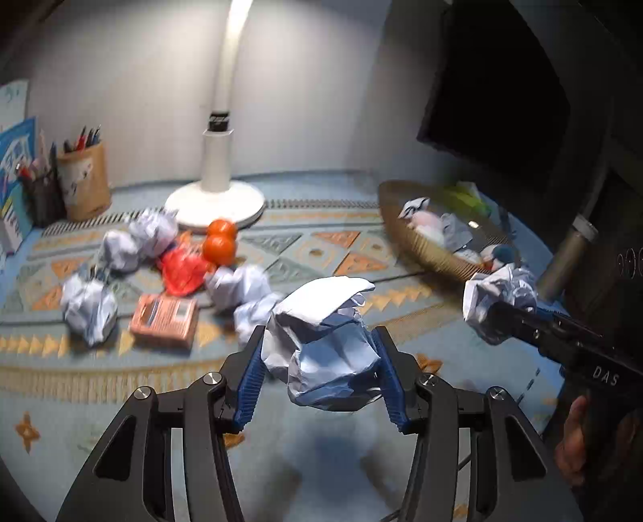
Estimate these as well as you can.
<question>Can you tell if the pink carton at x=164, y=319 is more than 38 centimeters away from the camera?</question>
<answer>no</answer>
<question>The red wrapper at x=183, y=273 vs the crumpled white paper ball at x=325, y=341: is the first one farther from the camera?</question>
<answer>yes</answer>
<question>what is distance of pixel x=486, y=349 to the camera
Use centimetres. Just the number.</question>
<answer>24.5</answer>
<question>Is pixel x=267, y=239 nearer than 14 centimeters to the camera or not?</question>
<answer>no</answer>
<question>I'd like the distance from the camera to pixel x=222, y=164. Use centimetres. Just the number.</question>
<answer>34.1</answer>
